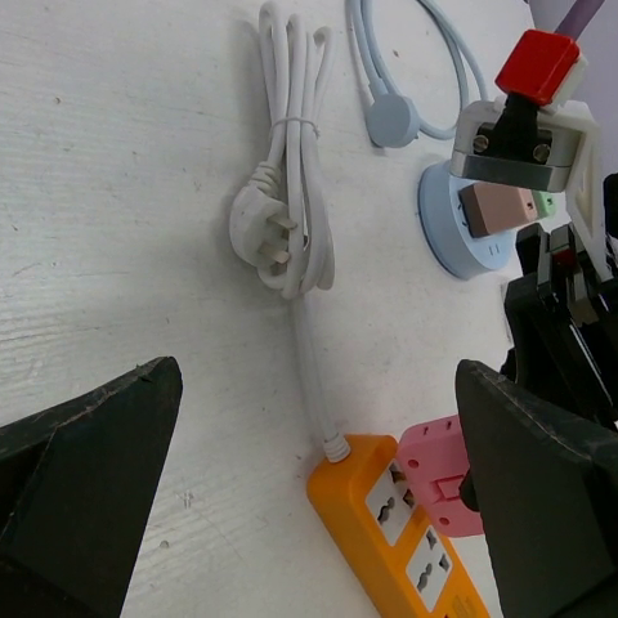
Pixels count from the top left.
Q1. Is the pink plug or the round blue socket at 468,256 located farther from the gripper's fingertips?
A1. the round blue socket

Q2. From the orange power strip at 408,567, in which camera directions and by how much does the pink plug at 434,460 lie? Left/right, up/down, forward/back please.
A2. 1.2 centimetres right, 6.1 centimetres up and 1.0 centimetres back

